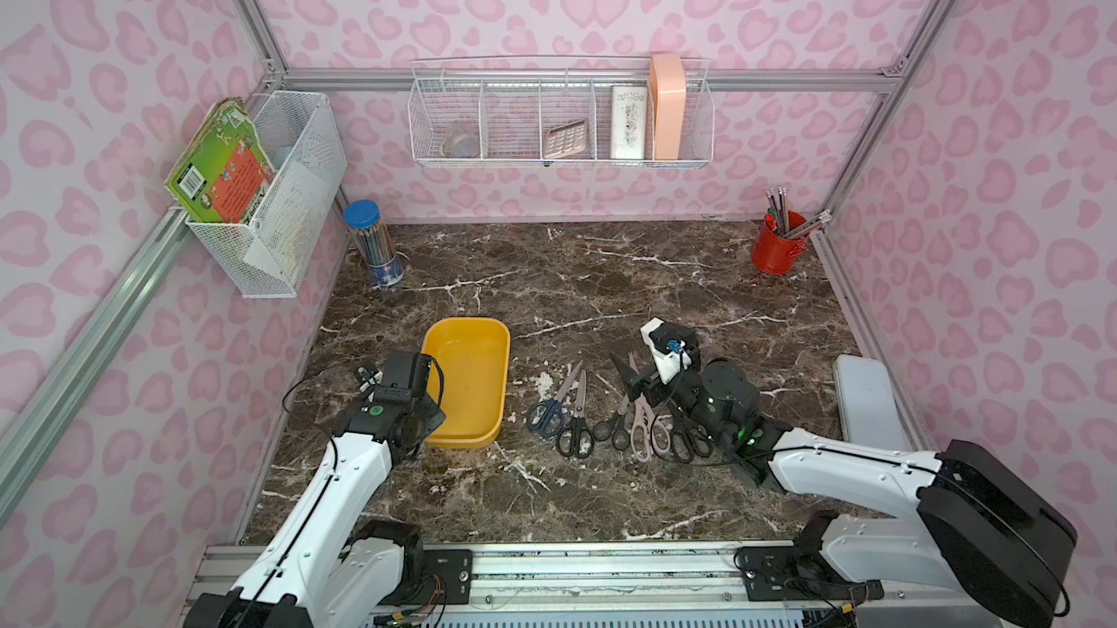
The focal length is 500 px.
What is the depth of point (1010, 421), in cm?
77.7
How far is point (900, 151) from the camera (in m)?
1.010
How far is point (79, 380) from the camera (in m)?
0.552
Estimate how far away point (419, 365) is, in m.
0.684
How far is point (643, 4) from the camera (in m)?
0.890
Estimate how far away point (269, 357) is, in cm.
95.7
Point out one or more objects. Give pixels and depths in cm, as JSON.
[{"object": "pink pencil case", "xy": [668, 70], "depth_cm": 83.6}, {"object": "white paper sheet", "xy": [293, 216], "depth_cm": 86.0}, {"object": "green red booklet", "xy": [222, 170], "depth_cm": 73.0}, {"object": "long white wire shelf", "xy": [498, 112], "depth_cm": 102.4}, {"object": "blue lid pencil tube", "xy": [386, 267], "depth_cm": 108.1}, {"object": "red pen cup", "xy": [773, 251], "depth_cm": 110.7}]
